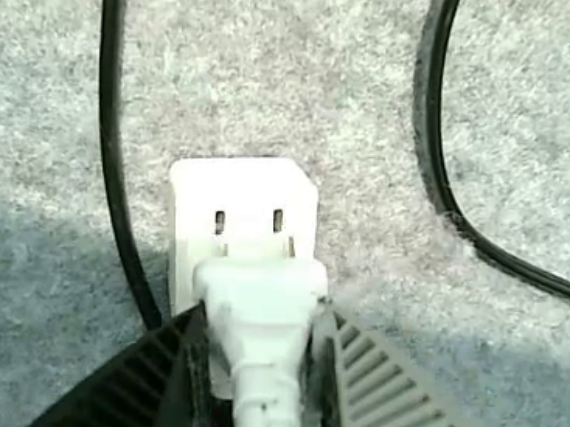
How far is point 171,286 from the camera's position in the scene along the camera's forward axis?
161mm

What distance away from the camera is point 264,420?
0.113 meters

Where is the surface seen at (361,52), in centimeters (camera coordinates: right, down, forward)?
(1.7, -3.6, 15.9)

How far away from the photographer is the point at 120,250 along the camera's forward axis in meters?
0.160

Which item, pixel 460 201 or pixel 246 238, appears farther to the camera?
pixel 460 201

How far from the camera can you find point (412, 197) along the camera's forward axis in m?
0.171

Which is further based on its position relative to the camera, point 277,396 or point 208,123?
point 208,123

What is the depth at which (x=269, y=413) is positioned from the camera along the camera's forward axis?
4.47 inches

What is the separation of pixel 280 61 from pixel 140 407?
0.277 ft

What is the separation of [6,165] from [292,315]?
0.072 metres

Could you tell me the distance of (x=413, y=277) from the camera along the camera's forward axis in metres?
0.177

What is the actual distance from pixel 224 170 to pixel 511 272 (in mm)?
82

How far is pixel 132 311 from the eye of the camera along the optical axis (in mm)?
167

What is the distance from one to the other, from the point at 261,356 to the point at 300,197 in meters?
0.040

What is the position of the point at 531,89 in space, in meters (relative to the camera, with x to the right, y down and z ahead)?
(0.058, -0.029, 0.168)

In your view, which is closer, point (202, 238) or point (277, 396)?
point (277, 396)

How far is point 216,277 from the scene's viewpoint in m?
0.136
